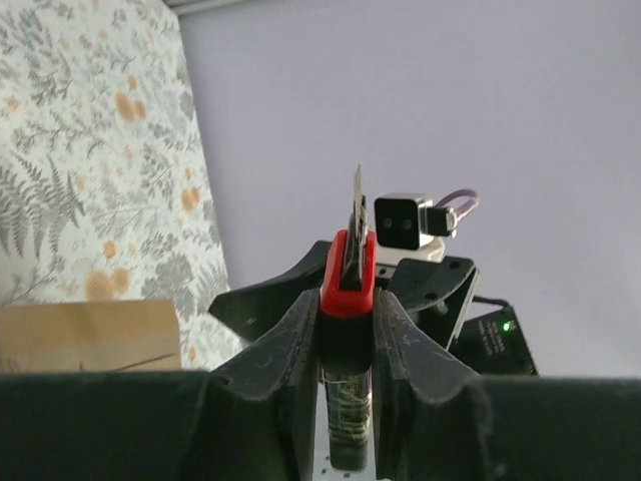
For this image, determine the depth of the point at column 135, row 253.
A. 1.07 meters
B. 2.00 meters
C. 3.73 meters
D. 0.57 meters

D

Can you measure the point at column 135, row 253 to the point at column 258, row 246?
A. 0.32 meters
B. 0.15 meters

A

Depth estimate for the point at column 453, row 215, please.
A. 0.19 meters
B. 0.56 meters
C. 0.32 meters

C

